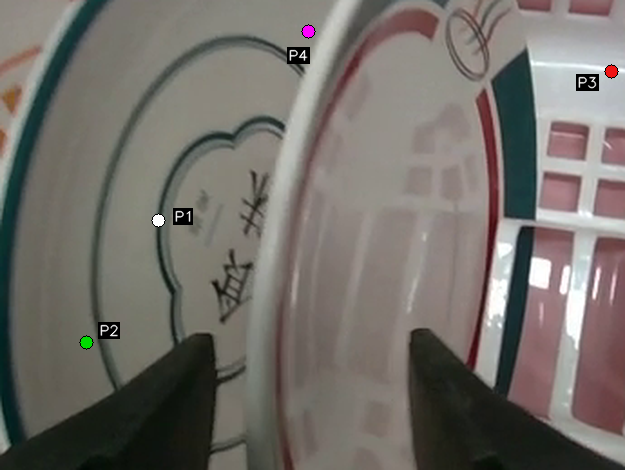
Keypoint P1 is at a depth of 17.4 cm.
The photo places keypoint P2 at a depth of 15.2 cm.
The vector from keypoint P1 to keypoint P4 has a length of 7.8 cm.
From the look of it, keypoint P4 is 21.4 cm from the camera.
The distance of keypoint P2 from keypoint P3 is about 21.1 cm.
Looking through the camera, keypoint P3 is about 26.3 cm away.
